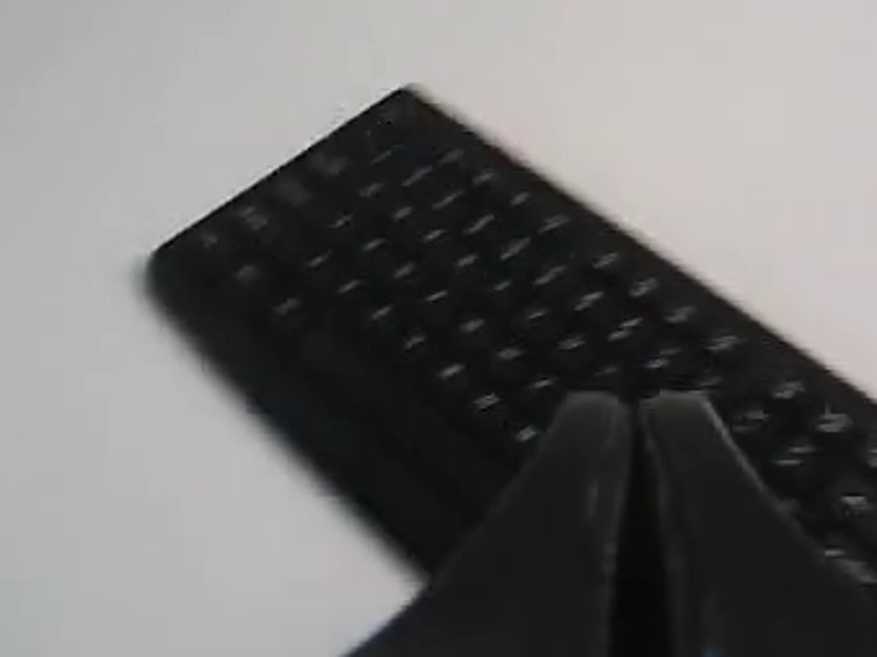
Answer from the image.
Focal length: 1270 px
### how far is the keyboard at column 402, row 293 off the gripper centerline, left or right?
7.7 cm left.

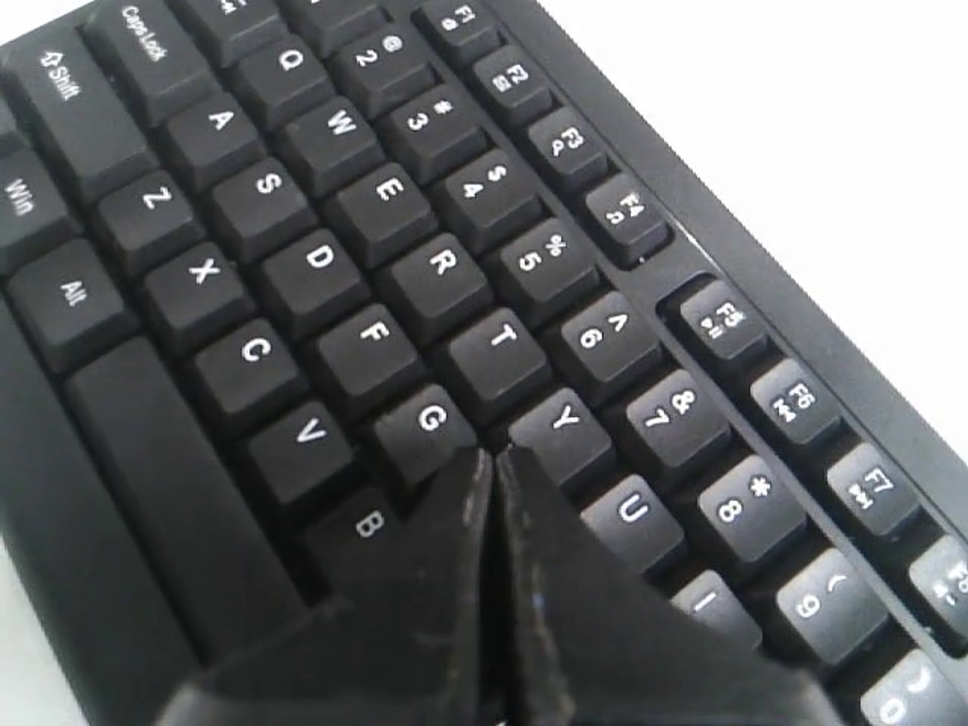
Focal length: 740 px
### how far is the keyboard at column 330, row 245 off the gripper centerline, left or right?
3.0 cm left.

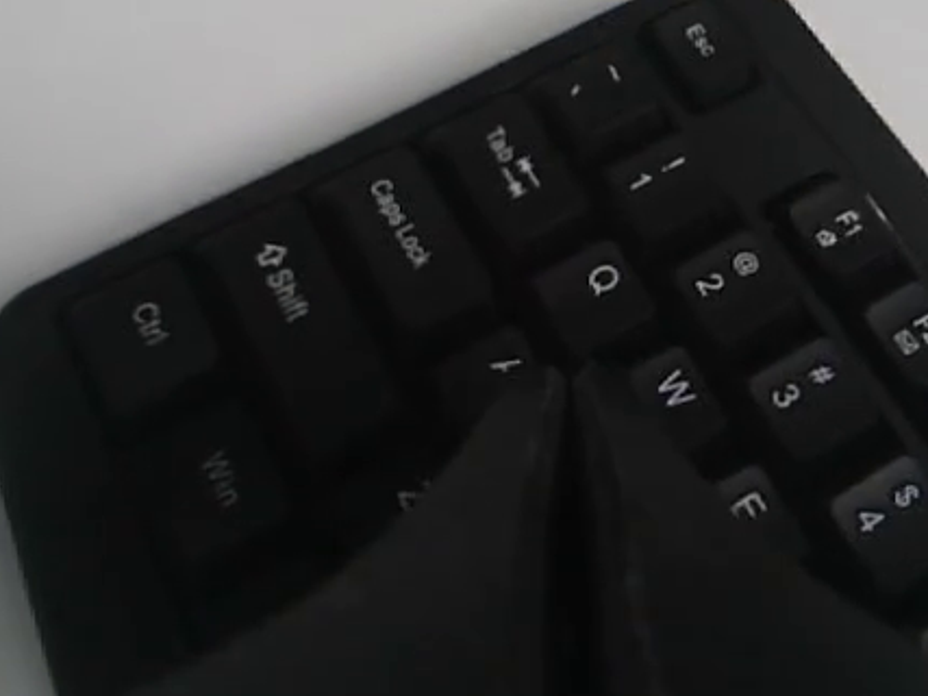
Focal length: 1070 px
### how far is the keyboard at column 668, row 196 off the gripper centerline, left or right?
1.7 cm right.

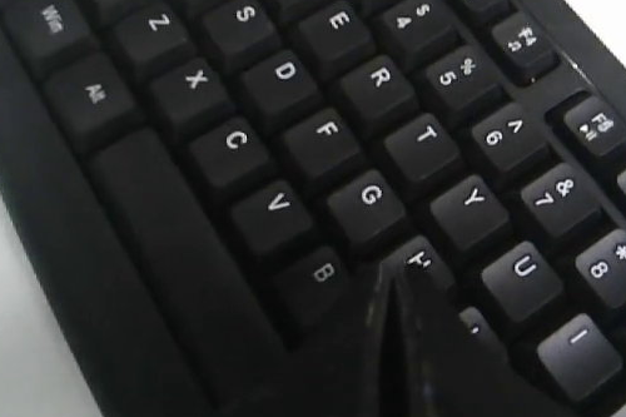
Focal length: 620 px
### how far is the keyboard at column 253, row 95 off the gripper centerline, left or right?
3.2 cm left.

